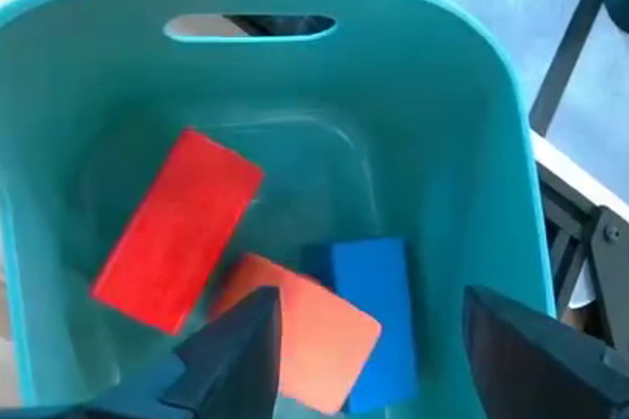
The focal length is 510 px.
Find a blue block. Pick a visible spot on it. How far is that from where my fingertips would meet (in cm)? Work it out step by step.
Where the fingertips would meet: pixel (380, 306), depth ≈ 10.9 cm
Blue block: pixel (371, 311), depth ≈ 18.6 cm
Ahead = object depth − fingertip depth = 18.6 − 10.9 = 7.7 cm
Right of the fingertips ≈ 0.4 cm
Down from the fingertips ≈ 1.5 cm
Distance = √(ahead² + right² + down²) = √(7.7² + 0.4² + 1.5²) = 7.9 cm
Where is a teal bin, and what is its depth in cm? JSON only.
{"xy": [517, 169], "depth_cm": 15.2}
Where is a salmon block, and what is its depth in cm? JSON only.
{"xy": [309, 340], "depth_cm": 16.4}
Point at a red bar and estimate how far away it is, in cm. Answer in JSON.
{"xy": [179, 229], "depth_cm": 15.7}
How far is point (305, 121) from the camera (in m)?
0.208
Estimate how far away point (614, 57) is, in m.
1.416
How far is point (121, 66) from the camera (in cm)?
14.2
